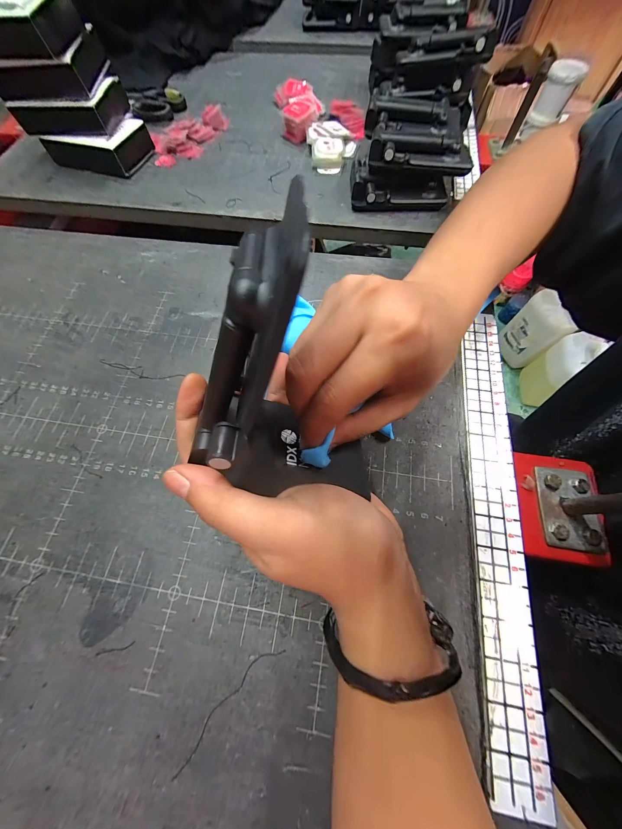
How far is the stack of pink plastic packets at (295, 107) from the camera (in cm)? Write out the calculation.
Edge pixels: (298, 79), (298, 144)
Real size ≈ 9.3 cm
Size in the image = 144 - 79 = 65 px
Focal length ≈ 270 px
Depth = focal length · real size / size in the image = 270 · 9.3 / 65 = 38.6 cm
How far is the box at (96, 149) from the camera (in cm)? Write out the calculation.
Edge pixels: (53, 160), (151, 139)
Real size ≈ 13.1 cm
Size in the image = √((151 - 53)² + (160 - 139)²) = 100 px
Depth = focal length · real size / size in the image = 270 · 13.1 / 100 = 35.4 cm
